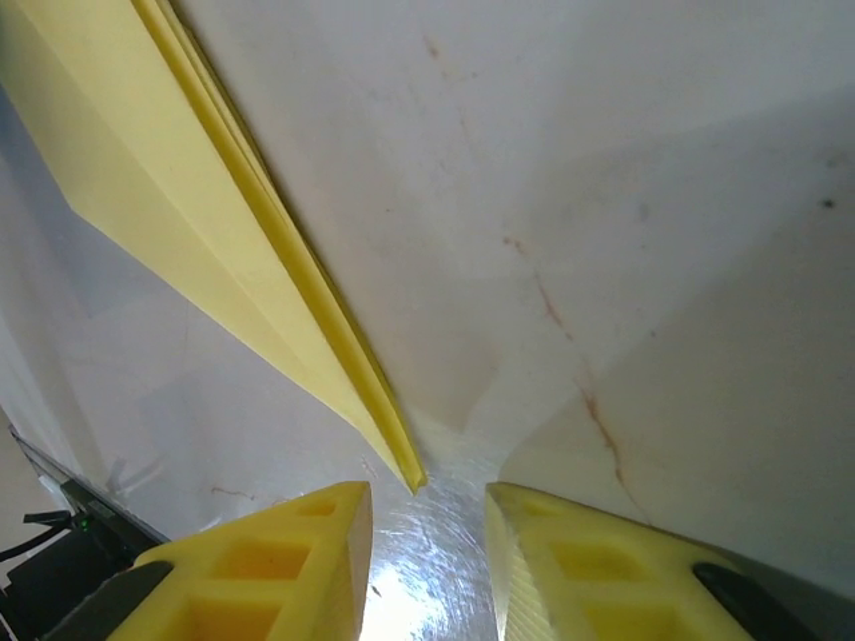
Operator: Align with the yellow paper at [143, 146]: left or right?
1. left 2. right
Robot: 1. left
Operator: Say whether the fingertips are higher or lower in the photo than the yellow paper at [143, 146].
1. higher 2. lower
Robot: 2. lower
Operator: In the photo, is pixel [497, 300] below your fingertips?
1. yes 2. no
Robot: 2. no
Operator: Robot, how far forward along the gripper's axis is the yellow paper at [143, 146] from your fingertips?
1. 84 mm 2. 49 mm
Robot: 2. 49 mm
